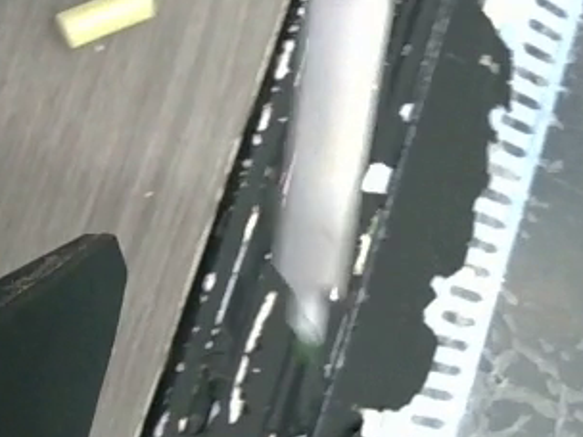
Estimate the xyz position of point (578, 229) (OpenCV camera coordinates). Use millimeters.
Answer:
(131, 5, 368)

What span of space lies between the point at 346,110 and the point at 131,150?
17.5 cm

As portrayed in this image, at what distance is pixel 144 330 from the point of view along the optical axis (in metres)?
0.301

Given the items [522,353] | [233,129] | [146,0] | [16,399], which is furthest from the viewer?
[522,353]

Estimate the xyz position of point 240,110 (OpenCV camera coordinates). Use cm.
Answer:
(-1.8, -4.0, 30.7)

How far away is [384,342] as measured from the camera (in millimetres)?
335

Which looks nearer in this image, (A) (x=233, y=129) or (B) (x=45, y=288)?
(B) (x=45, y=288)

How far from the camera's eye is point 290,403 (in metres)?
0.325

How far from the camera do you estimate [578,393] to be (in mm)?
376

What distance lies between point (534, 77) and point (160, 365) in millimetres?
196

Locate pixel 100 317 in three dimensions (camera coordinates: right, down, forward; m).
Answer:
(-0.032, 0.016, 0.144)

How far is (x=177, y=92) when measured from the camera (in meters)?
0.297

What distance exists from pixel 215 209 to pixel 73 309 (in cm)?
17.7

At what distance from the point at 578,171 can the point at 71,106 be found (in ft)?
0.721

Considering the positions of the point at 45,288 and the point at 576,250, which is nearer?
the point at 45,288

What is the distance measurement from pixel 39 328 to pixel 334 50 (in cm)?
5.8

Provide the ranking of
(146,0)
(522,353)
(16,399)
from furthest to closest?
(522,353) → (146,0) → (16,399)

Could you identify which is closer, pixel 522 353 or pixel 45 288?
pixel 45 288

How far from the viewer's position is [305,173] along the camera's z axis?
0.136 meters

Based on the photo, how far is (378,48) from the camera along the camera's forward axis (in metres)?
0.126

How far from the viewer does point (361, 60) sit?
12.6 centimetres

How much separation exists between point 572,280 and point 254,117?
16.7 centimetres

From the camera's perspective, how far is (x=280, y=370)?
0.322m
